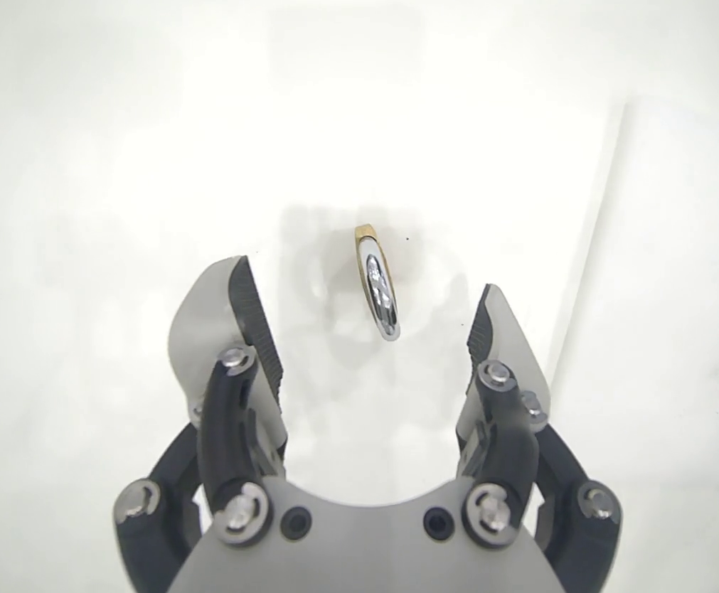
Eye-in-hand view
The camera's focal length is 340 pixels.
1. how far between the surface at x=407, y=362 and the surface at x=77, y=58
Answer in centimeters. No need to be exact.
approximately 21 centimeters
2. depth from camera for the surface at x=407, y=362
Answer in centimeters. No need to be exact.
approximately 18 centimeters
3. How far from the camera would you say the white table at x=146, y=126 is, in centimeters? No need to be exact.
approximately 15 centimeters
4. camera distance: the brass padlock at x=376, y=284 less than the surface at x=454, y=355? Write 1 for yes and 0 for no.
1
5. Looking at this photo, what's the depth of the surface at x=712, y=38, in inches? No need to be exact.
approximately 5 inches
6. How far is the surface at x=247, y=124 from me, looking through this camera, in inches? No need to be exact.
approximately 6 inches
